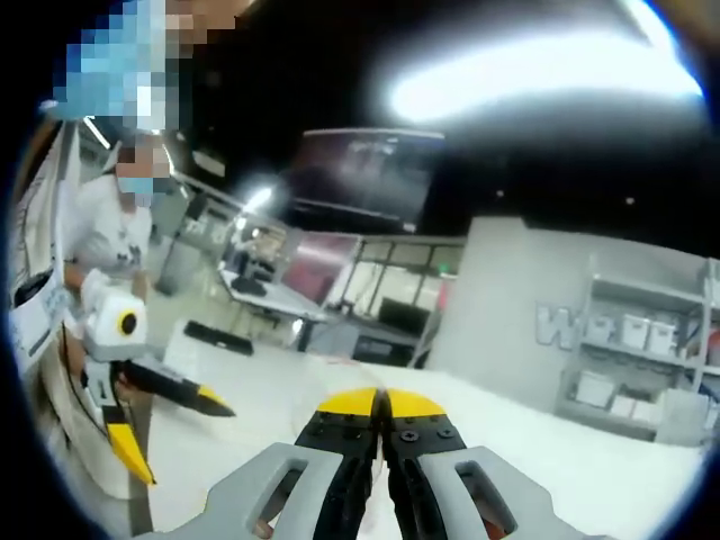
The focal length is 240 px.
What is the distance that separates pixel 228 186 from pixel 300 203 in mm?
4354

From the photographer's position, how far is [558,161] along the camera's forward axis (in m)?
1.666

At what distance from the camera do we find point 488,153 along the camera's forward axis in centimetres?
210.7

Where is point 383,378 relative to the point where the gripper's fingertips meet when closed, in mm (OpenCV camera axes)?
(21, 266, 591)

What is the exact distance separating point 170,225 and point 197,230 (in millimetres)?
552

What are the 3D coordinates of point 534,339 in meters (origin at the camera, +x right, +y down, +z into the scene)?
(1.771, 0.668, 2.122)

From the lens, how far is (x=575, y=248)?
207.1 centimetres

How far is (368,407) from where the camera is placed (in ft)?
0.311

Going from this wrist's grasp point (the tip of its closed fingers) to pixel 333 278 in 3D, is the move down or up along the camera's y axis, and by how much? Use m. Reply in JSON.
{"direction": "up", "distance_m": 0.055}

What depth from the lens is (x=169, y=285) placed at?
2.646 m

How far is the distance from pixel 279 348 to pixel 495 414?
72.2cm

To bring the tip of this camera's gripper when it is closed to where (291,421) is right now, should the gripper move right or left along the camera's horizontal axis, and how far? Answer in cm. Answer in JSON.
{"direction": "left", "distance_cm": 13.4}

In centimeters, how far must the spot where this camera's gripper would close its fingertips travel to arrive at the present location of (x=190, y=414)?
26.6

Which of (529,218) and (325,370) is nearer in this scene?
(325,370)

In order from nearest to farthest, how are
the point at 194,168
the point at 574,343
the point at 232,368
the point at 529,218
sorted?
the point at 232,368 < the point at 574,343 < the point at 529,218 < the point at 194,168

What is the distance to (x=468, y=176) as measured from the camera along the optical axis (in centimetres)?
254.5

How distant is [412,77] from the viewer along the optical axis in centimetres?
161.0

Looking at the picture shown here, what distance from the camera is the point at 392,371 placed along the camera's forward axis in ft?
2.787

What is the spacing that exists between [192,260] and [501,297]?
14.567ft

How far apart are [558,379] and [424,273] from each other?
8.784 feet

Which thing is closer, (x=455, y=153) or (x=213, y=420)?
(x=213, y=420)

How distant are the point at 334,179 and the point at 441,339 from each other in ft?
8.037

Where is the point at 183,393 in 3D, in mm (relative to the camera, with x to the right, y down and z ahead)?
(-203, 123, 173)

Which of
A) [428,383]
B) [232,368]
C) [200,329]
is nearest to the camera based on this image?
[232,368]

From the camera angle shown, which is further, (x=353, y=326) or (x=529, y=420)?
(x=353, y=326)

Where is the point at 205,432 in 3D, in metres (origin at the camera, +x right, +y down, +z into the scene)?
(-0.192, 0.177, 0.179)

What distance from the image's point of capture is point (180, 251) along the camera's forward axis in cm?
279.2
